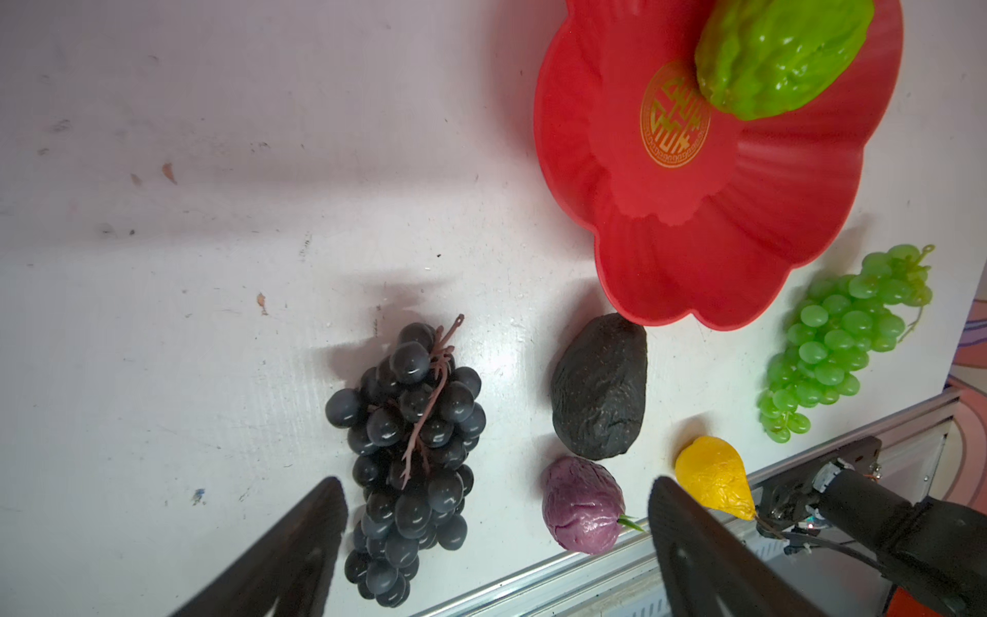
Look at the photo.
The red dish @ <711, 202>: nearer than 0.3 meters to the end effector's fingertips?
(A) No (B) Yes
(B)
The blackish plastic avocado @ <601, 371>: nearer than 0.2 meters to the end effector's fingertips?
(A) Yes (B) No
(A)
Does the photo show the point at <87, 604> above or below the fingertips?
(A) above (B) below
(B)
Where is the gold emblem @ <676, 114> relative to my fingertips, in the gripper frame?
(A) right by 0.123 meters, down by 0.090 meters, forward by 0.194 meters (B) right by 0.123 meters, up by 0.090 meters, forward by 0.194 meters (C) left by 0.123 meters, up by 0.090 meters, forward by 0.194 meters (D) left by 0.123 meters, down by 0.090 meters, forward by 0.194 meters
(B)
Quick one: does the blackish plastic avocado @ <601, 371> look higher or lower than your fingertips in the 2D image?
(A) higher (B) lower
(A)
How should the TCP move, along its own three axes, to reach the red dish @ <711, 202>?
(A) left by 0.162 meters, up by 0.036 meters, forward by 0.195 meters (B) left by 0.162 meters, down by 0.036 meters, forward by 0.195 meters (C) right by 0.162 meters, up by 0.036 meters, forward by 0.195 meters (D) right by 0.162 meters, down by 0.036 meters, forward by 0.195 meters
(C)
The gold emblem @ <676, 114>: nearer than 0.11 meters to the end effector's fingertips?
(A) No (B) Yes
(A)
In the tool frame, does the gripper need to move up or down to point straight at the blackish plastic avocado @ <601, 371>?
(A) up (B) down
(B)
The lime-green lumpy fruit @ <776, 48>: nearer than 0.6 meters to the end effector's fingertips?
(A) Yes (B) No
(A)
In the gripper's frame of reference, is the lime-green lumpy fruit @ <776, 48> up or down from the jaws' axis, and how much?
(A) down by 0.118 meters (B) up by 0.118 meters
(B)
